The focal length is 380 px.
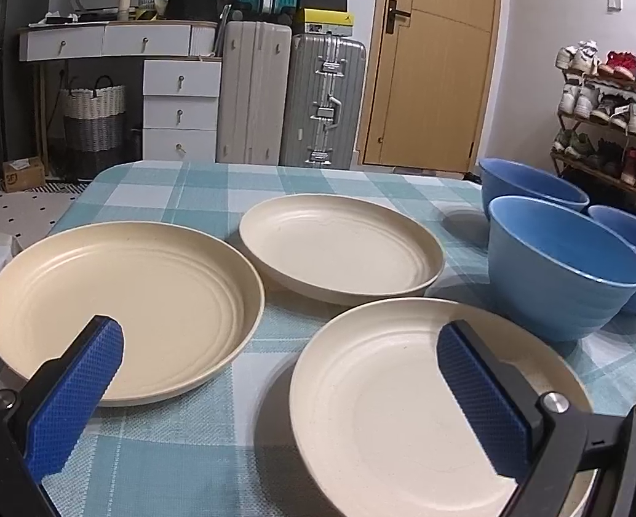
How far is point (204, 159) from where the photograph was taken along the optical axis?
5.259 ft

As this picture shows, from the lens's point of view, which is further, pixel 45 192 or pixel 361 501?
pixel 45 192

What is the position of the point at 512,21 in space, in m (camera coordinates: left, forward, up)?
(-1.367, 1.921, 1.506)

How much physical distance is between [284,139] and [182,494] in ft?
5.343

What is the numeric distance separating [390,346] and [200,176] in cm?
36.7

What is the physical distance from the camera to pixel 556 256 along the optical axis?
34.1 cm

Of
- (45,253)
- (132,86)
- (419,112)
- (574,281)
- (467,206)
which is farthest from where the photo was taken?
(419,112)

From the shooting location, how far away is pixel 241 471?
16.1cm

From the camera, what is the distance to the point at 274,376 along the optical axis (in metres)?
0.221

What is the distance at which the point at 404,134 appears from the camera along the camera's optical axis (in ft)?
7.388

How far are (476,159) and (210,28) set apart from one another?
1.976 metres

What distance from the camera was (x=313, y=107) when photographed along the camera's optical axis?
5.109 feet

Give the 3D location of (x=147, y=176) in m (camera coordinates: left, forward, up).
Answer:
(0.232, 0.471, 0.108)

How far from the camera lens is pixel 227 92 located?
1.455 m

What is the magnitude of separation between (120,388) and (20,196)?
5.187 feet

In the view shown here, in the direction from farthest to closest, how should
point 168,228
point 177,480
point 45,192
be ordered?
point 45,192
point 168,228
point 177,480

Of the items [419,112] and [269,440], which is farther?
[419,112]

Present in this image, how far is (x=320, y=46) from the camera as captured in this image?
4.681 ft

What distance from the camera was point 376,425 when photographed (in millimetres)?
195

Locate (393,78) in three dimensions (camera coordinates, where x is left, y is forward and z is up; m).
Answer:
(-0.472, 2.045, 1.054)

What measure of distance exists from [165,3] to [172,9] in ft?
0.270

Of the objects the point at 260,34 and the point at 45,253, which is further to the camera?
the point at 260,34

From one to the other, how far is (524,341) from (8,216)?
156.6 cm
